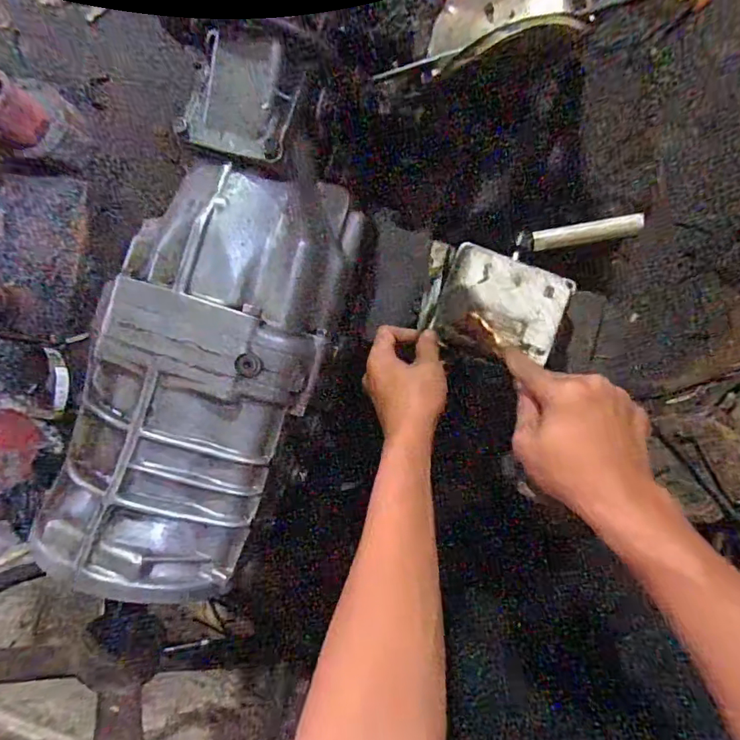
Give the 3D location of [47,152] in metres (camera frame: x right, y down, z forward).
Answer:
(-0.768, -0.518, 1.163)

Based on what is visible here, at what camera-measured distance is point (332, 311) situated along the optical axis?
0.449 metres

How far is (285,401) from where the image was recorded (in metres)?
0.412

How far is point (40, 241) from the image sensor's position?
1.225 meters

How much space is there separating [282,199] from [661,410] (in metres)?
0.972

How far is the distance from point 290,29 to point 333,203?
0.137m

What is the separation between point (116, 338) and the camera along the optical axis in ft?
1.318

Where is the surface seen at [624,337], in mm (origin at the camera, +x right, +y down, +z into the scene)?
(564, -71, 1084)

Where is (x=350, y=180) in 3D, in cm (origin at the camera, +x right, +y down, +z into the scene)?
(-1.9, -18.2, 47.0)

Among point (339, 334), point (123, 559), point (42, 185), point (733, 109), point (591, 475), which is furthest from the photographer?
point (42, 185)

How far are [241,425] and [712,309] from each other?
1052 mm

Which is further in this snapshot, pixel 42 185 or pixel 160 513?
pixel 42 185

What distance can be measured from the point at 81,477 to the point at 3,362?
1.087 metres

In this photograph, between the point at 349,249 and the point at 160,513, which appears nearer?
the point at 160,513

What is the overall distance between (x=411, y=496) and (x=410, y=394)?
9.3 cm

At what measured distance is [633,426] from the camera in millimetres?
340

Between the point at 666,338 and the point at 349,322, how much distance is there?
0.881 meters

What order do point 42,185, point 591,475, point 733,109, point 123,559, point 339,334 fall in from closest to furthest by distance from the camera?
point 591,475
point 123,559
point 339,334
point 733,109
point 42,185

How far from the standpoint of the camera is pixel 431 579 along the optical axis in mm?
326

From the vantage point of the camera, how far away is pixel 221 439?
40.8 centimetres

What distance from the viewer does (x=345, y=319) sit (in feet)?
1.518

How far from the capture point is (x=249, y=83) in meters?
0.388

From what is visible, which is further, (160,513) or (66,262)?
(66,262)
